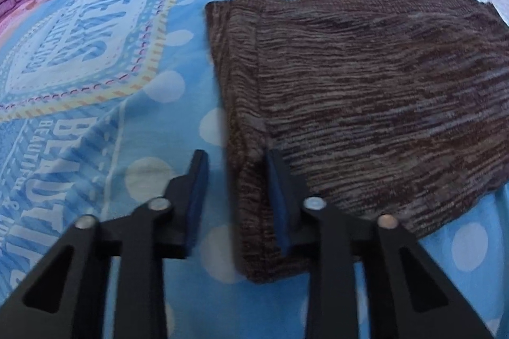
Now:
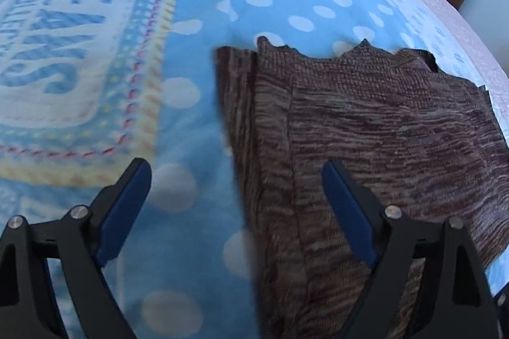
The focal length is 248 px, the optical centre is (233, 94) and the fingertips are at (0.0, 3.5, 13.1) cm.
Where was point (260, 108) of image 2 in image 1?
[231, 23]
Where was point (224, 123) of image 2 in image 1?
[208, 45]
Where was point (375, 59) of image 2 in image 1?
out of view
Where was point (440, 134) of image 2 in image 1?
[423, 25]
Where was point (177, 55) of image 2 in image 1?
[177, 18]
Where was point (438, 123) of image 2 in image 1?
[423, 20]
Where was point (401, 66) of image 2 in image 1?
out of view
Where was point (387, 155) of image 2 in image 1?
[362, 43]
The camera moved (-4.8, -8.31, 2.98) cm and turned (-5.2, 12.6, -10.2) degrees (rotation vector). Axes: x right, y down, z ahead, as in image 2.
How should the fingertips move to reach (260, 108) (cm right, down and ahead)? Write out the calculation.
Same point in image 1: (231, 23)
Lens distortion: small
With the camera's turn undone = (231, 23) rotated by (5.2, -12.6, 10.2) degrees = (190, -8)
Shift in y = -8 − 108 = -116 px
Pixels from centre = -8 − 94 = -102 px
Depth = (focal length × move down − pixels from centre × move ahead) ÷ shift = (248 × (-8.31) − (-102) × 2.98) ÷ (-116) = (-2060.88 − (-303.96)) ÷ (-116) = -1756.92 ÷ (-116) = 15.1 cm
Right of the camera = (x − centre x) × depth ÷ focal length = (260 − 233) × 15.1 ÷ 248 = 1.6 cm
Down from the camera = (y − centre y) × depth ÷ focal length = (108 − 94) × 15.1 ÷ 248 = 0.9 cm
From the fingertips = (right, down, depth) − fingertips = (1.6, 0.9, 15.1) − (0.0, 3.5, 13.1) = (1.6, -2.6, 2.0) cm
Would the fingertips close on that exact spot? no
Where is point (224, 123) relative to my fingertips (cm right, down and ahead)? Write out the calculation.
Same point in image 1: (208, 45)
Lens distortion: small
With the camera's turn undone = (208, 45) rotated by (5.2, -12.6, 10.2) degrees = (162, 9)
Shift in y = 9 − 123 = -114 px
Pixels from centre = 9 − 94 = -85 px
Depth = (focal length × move down − pixels from centre × move ahead) ÷ shift = (248 × (-8.31) − (-85) × 2.98) ÷ (-114) = (-2060.88 − (-253.3)) ÷ (-114) = -1807.58 ÷ (-114) = 15.9 cm
Right of the camera = (x − centre x) × depth ÷ focal length = (224 − 233) × 15.9 ÷ 248 = -0.6 cm
Down from the camera = (y − centre y) × depth ÷ focal length = (123 − 94) × 15.9 ÷ 248 = 1.9 cm
From the fingertips = (right, down, depth) − fingertips = (-0.6, 1.9, 15.9) − (0.0, 3.5, 13.1) = (-0.6, -1.6, 2.8) cm
Would the fingertips close on that exact spot? no
